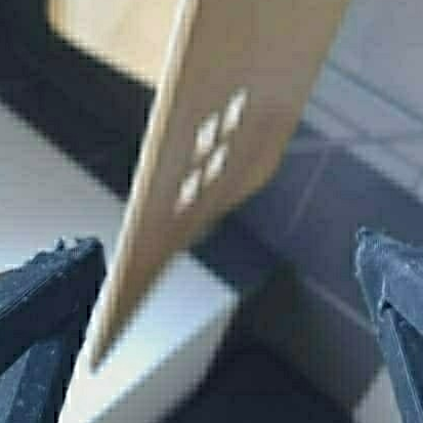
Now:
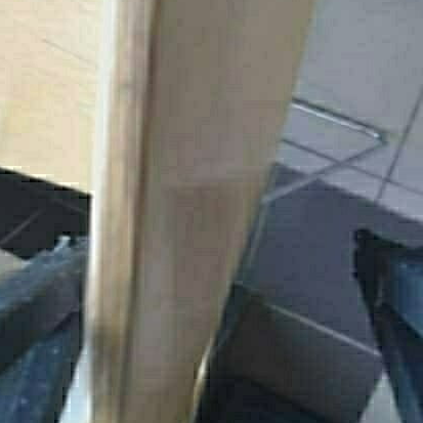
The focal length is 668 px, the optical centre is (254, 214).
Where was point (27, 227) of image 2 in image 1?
[107, 161]
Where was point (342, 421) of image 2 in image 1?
[342, 403]
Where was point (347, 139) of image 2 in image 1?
[397, 130]
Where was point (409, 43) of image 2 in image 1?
out of view
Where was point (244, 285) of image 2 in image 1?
[280, 250]
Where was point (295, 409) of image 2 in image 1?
[300, 380]
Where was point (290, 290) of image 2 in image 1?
[319, 262]
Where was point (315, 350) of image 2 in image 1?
[330, 325]
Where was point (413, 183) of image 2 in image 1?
out of view
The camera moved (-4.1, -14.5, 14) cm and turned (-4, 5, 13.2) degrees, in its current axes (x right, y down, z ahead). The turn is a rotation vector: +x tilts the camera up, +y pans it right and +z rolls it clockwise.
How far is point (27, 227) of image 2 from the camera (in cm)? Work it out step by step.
Match in image 1: (107, 161)
Lens distortion: small
With the camera's turn undone = (107, 161) rotated by (4, -5, -13.2) degrees = (30, 155)
Parallax in y = 155 - 227 = -72 px
Pixels from centre = 155 - 214 = -59 px
Depth = (focal length × move down - pixels from centre × move ahead) / parallax = (668 × (-14.5) - (-59) × 14) / (-72) = (-9686 - (-826)) / (-72) = -8860 / (-72) = 123.1 cm
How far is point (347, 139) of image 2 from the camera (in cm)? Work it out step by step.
Match in image 1: (397, 130)
Lens distortion: small
With the camera's turn undone = (397, 130) rotated by (4, -5, -13.2) degrees = (311, 60)
Parallax in y = 60 - 139 = -79 px
Pixels from centre = 60 - 214 = -154 px
Depth = (focal length × move down - pixels from centre × move ahead) / parallax = (668 × (-14.5) - (-154) × 14) / (-79) = (-9686 - (-2156)) / (-79) = -7530 / (-79) = 95.3 cm
